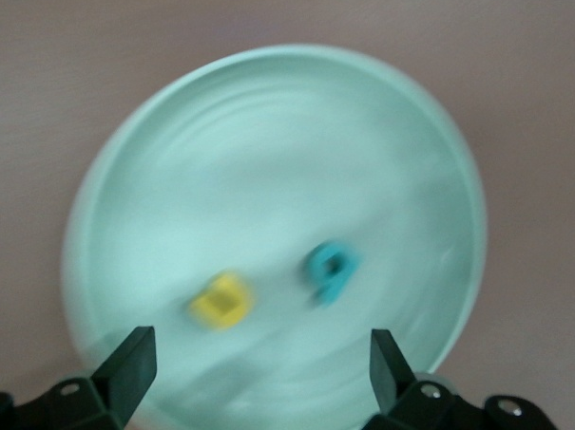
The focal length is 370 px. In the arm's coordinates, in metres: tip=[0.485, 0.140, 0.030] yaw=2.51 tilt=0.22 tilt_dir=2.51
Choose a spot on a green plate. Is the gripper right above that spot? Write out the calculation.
Green plate: at (280, 150)
Where the gripper would land: (256, 309)
Offset right in the picture: about 0.013 m
Offset up in the picture: about 0.084 m
Picture right, in the arm's axes = (cos(yaw), sin(yaw)) = (cos(2.51), sin(2.51)) = (-0.807, 0.590)
Picture up, in the arm's axes = (-sin(yaw), cos(yaw)) = (-0.590, -0.807)
Move = offset right * picture right + offset up * picture up = 0.013 * (-0.807, 0.590) + 0.084 * (-0.590, -0.807) = (-0.060, -0.060) m
Goal = tip + move = (0.485, 0.140) + (-0.060, -0.060) = (0.425, 0.080) m
Length of the move = sqrt((-0.060)^2 + (-0.060)^2) = 0.085 m
Lined up (within 0.02 m)? 0.085 >= 0.02, so no
